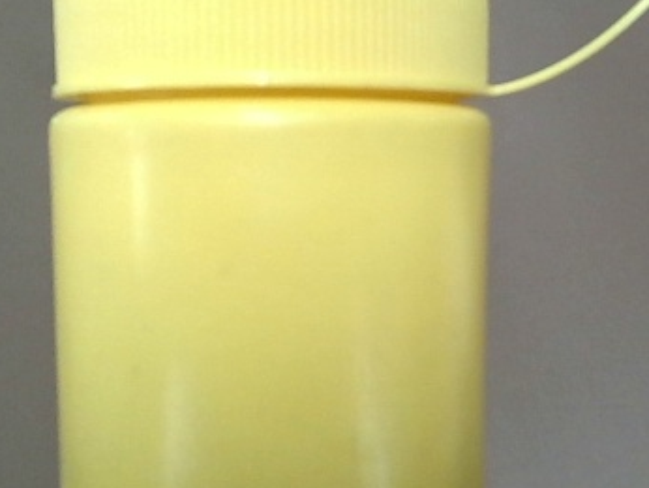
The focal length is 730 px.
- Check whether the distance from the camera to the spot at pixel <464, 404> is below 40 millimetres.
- Nope.
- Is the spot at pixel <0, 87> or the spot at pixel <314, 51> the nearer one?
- It's the spot at pixel <314, 51>.
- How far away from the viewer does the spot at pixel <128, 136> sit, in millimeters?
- The spot at pixel <128, 136> sits about 77 millimetres away.
